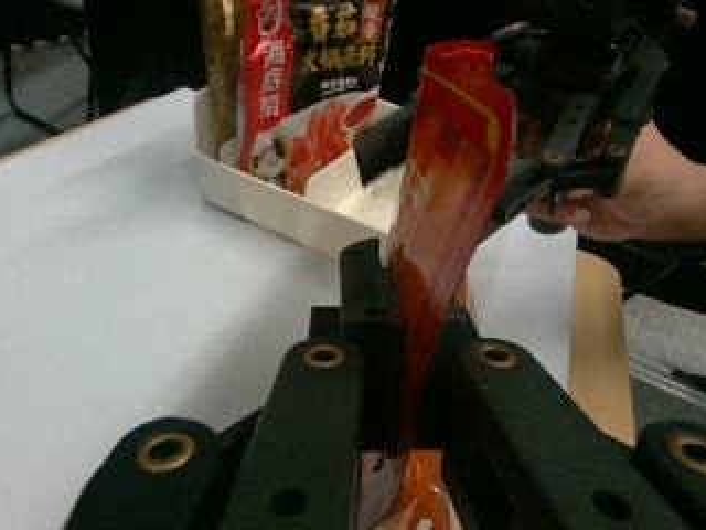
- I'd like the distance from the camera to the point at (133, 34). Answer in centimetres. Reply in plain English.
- From the lens, the point at (133, 34) is about 127.8 cm away.
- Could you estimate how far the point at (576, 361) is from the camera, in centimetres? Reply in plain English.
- The point at (576, 361) sits 39.4 cm from the camera.
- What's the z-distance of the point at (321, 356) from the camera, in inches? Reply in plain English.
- In camera coordinates, the point at (321, 356) has a depth of 2.9 in.
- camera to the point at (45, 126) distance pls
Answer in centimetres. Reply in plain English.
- Looking through the camera, the point at (45, 126) is about 163.3 cm away.
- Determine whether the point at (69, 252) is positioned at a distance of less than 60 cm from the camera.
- yes
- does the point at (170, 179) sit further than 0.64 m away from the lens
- no
